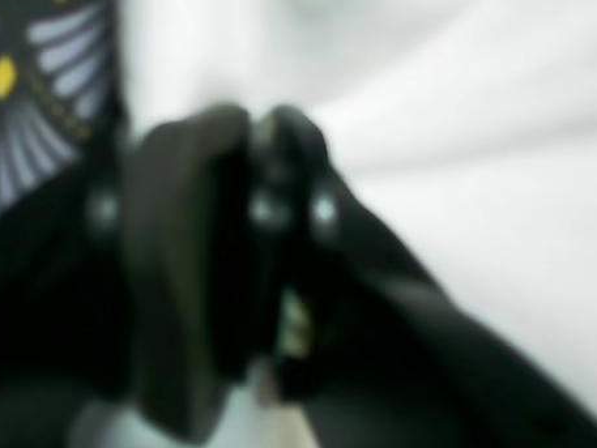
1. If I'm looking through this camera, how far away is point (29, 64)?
Point (29, 64) sits 11.1 centimetres from the camera.
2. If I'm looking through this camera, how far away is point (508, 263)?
Point (508, 263) sits 15.4 centimetres from the camera.
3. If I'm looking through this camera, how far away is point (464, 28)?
Point (464, 28) sits 13.9 centimetres from the camera.
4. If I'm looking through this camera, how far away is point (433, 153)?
Point (433, 153) sits 14.3 centimetres from the camera.
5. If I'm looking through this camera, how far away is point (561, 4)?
Point (561, 4) sits 14.8 centimetres from the camera.
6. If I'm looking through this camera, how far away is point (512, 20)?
Point (512, 20) sits 14.4 centimetres from the camera.
